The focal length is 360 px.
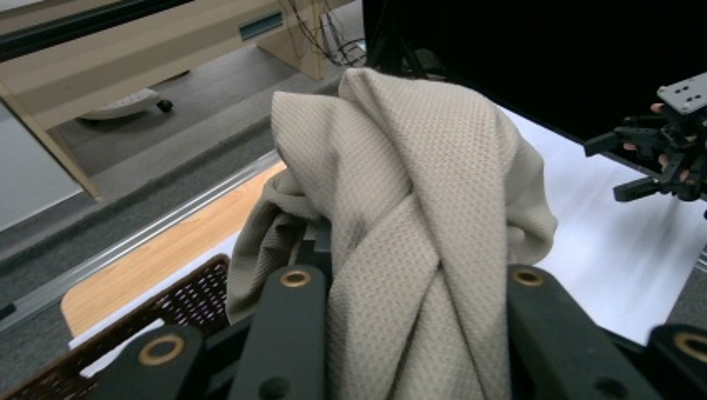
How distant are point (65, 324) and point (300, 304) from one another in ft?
4.554

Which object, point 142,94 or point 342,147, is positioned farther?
point 142,94

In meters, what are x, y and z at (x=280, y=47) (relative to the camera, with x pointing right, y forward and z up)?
(-0.399, 1.971, 0.836)

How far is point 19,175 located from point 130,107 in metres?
0.562

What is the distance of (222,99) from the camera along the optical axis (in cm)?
181.6

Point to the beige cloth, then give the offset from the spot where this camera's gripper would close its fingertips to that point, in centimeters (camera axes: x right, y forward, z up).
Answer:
(417,192), offset (0.4, -3.8, 0.9)

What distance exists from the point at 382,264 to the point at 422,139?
28mm

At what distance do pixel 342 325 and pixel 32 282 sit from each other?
154.9 cm

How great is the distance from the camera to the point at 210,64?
2.033 meters

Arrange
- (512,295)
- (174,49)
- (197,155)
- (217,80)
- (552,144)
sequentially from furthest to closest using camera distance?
(217,80) → (197,155) → (174,49) → (552,144) → (512,295)

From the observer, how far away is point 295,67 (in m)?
1.976

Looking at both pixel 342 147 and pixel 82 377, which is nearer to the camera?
pixel 342 147

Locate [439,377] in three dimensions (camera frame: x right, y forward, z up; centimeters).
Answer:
(1.6, 6.6, -3.2)

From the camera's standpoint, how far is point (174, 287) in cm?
36.6

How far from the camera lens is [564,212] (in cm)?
56.3

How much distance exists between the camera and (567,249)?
0.520 meters

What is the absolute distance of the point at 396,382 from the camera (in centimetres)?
6.8

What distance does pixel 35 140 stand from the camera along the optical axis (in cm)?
116.3
